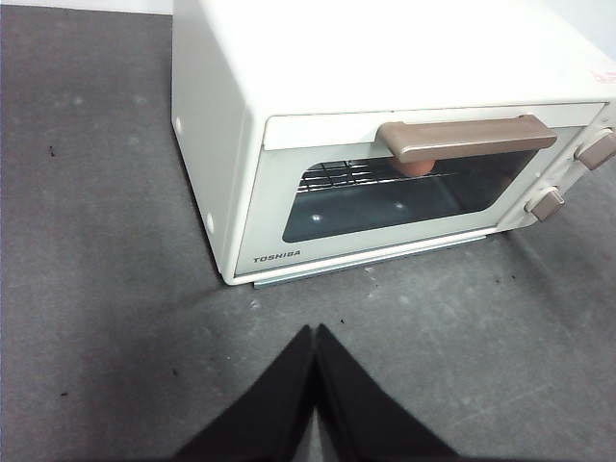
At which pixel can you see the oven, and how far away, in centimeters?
(386, 59), 28.5 centimeters

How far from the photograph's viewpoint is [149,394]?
1.036ft

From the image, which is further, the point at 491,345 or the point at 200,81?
the point at 491,345

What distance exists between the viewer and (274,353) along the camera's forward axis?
359 mm

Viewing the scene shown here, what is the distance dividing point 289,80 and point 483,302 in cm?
32.2

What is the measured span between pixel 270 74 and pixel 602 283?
0.479 metres

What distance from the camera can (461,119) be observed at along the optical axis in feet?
0.949

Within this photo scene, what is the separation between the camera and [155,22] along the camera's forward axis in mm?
624

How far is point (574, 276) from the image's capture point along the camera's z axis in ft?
1.681

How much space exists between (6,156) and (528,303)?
1.777 feet

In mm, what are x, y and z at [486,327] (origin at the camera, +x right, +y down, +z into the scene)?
(169, 95, 432)

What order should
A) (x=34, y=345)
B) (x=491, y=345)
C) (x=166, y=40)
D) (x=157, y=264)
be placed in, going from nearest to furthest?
1. (x=34, y=345)
2. (x=157, y=264)
3. (x=491, y=345)
4. (x=166, y=40)

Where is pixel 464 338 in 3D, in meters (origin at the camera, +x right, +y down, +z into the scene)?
(0.142, 0.102, 0.417)

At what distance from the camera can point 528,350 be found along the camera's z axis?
16.83 inches

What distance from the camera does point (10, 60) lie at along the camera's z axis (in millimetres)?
499

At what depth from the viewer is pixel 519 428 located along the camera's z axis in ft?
1.225

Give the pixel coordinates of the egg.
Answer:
(417,167)

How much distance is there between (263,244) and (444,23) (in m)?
0.224

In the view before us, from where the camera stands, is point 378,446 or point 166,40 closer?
point 378,446
